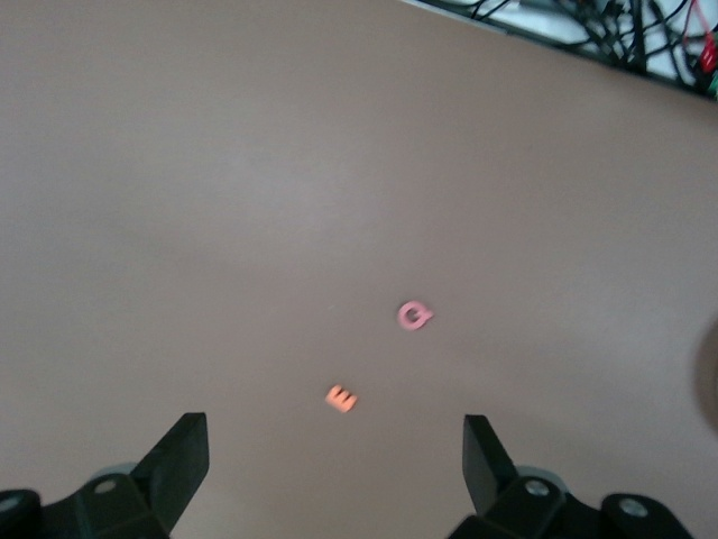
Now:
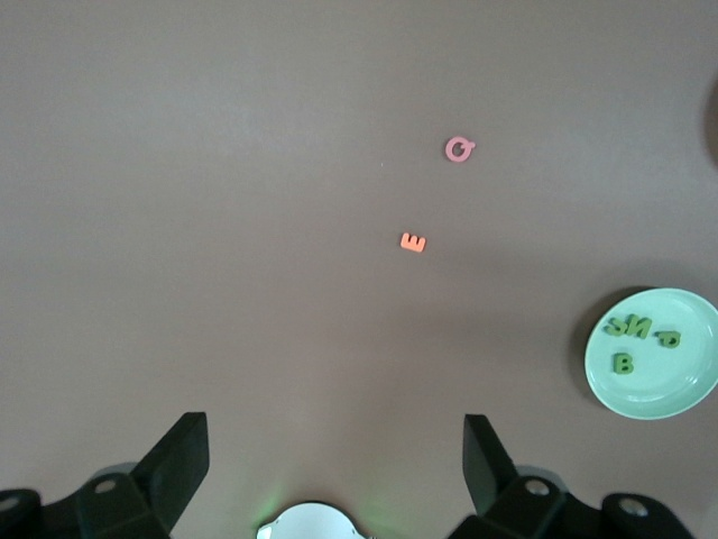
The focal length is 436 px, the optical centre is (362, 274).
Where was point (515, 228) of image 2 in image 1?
[456, 416]
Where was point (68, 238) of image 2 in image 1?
[12, 288]
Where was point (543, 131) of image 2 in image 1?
[509, 321]
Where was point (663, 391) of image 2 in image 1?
out of view
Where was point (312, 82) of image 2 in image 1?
[283, 207]
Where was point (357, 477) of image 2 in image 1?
out of view
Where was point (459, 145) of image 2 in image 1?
[414, 311]
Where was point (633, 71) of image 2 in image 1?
[620, 285]
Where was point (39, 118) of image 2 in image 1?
[28, 172]
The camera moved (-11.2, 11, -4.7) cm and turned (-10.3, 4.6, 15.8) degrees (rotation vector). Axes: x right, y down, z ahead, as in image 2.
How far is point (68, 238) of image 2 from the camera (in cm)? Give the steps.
Same point in image 1: (12, 288)
Lens distortion: small
With the camera's turn undone = (12, 288) rotated by (10.3, -4.6, -15.8) degrees = (-38, 315)
Shift in x = -38 - 68 = -106 px
Pixels from centre = -38 - 362 = -400 px
Depth = (focal length · move right - pixels from centre · move ahead) / shift = (436 · (-11.2) - (-400) · (-4.7)) / (-106) = (-4883.2 - 1880) / (-106) = -6763.2 / (-106) = 63.8 cm
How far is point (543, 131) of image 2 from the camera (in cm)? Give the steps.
Same point in image 1: (509, 321)
Lens distortion: small
With the camera's turn undone = (509, 321) rotated by (10.3, -4.6, -15.8) degrees = (468, 207)
Shift in y = 207 - 131 = 76 px
Pixels from centre = 207 - 274 = -67 px
Depth = (focal length · move down - pixels from centre · move ahead) / shift = (436 · 11 - (-67) · (-4.7)) / 76 = (4796 - 314.9) / 76 = 4481.1 / 76 = 59.0 cm
